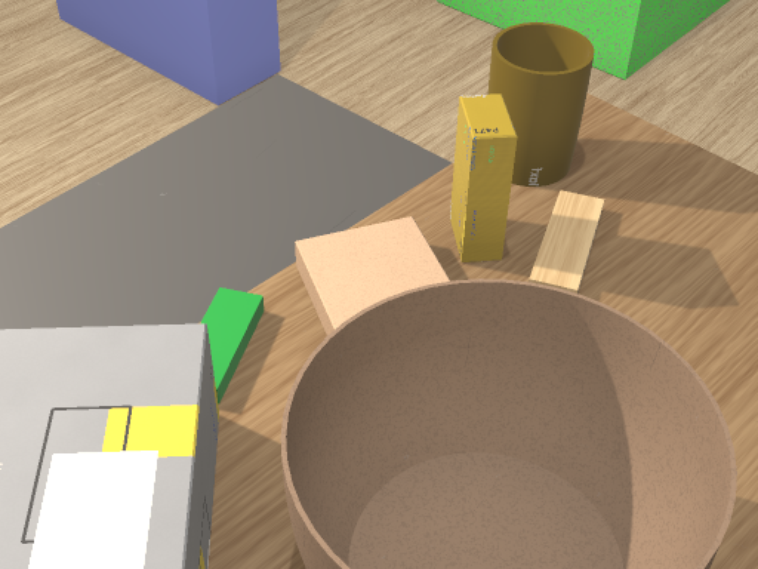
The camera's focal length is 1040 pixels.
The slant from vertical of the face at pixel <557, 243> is 90 degrees.
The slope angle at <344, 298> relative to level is 0 degrees.
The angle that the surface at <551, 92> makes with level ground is 90 degrees.
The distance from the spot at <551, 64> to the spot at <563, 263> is 0.126 m.
